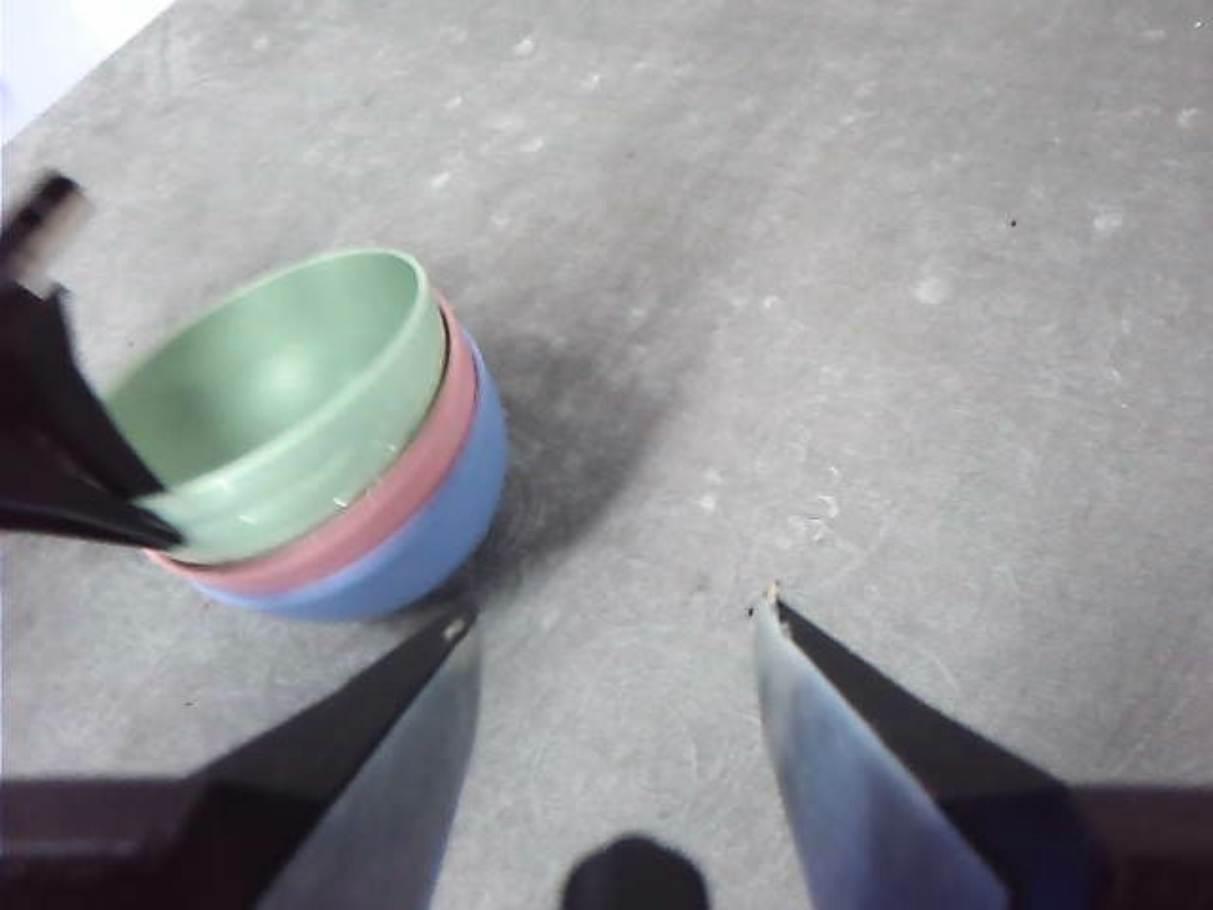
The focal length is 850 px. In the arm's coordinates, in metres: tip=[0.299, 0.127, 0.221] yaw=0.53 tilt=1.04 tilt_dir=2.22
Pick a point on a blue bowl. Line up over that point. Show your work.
Blue bowl: at (423, 554)
Going straight down, the gripper lands at: (732, 887)
Offset right in the picture ≈ -0.096 m
Offset up in the picture ≈ 0.096 m
Picture right, in the arm's axes = (cos(yaw), sin(yaw)) = (cos(0.53), sin(0.53)) = (0.863, 0.506)
Picture up, in the arm's axes = (-sin(yaw), cos(yaw)) = (-0.506, 0.863)
Move = offset right * picture right + offset up * picture up = -0.096 * (0.863, 0.506) + 0.096 * (-0.506, 0.863) = (-0.131, 0.034) m
Goal = tip + move = (0.299, 0.127) + (-0.131, 0.034) = (0.168, 0.161) m
Distance to move = sqrt((-0.131)^2 + 0.034^2) = 0.135 m
Lined up already (within 0.02 m)? 0.135 >= 0.02, so no
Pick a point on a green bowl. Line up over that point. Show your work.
Green bowl: at (279, 402)
Going straight down, the gripper lands at: (732, 887)
Offset right in the picture ≈ -0.183 m
Offset up in the picture ≈ 0.191 m
Picture right, in the arm's axes = (cos(yaw), sin(yaw)) = (cos(0.53), sin(0.53)) = (0.863, 0.506)
Picture up, in the arm's axes = (-sin(yaw), cos(yaw)) = (-0.506, 0.863)
Move = offset right * picture right + offset up * picture up = -0.183 * (0.863, 0.506) + 0.191 * (-0.506, 0.863) = (-0.255, 0.072) m
Goal = tip + move = (0.299, 0.127) + (-0.255, 0.072) = (0.044, 0.199) m
Distance to move = sqrt((-0.255)^2 + 0.072^2) = 0.265 m
Lined up already (within 0.02 m)? 0.265 >= 0.02, so no
